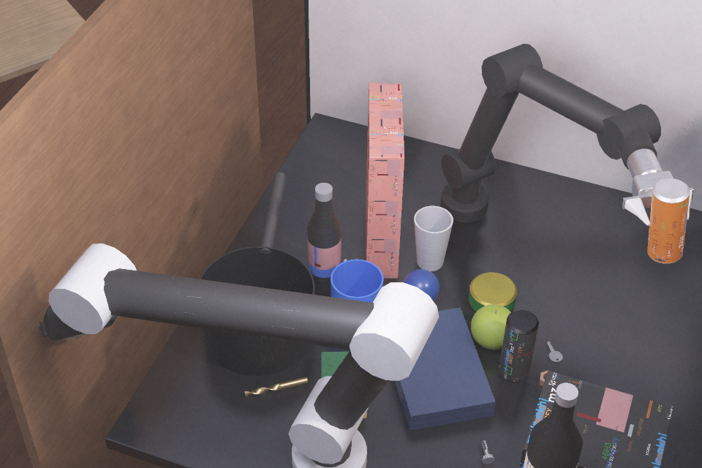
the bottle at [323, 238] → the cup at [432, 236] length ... 0.20 m
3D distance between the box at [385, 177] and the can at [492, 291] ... 0.30 m
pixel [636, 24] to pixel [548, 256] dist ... 0.45 m
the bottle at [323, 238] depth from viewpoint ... 2.04 m
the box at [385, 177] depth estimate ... 1.99 m
